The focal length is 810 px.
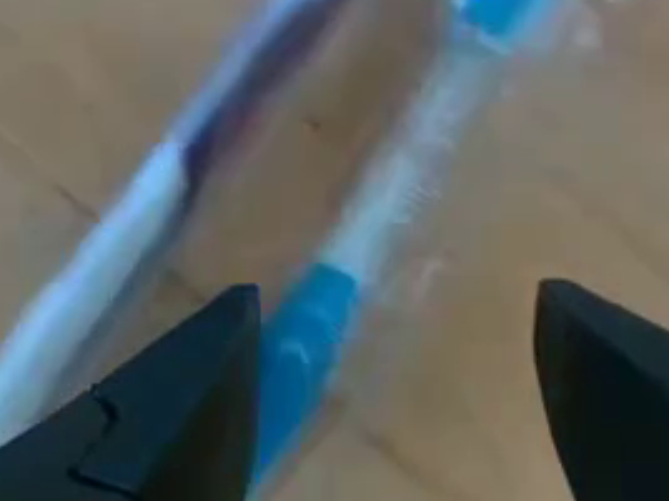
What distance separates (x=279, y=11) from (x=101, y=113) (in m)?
0.029

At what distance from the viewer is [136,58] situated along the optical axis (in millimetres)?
112

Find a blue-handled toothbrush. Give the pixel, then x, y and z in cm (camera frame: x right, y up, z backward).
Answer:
(367, 231), at (0.5, 0.3, -11.8)

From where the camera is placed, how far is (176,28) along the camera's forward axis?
0.112 metres

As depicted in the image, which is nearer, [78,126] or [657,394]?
[657,394]

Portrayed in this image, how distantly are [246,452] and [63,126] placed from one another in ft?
0.169

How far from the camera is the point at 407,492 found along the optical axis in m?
0.126

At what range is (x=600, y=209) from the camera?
0.403 ft

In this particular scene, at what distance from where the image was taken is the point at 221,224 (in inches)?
4.58

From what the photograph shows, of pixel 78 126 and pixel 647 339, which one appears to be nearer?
pixel 647 339

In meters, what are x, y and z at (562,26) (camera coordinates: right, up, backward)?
(0.034, 0.033, -0.118)

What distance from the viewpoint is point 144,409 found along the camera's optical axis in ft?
0.231

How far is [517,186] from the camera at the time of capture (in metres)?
0.121

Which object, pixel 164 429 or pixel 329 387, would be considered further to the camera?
pixel 329 387

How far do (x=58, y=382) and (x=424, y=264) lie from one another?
5.4 cm

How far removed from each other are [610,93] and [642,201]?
0.056 ft

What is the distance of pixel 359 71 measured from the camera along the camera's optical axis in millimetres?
116

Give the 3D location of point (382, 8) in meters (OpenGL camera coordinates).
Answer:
(0.007, 0.035, -0.115)
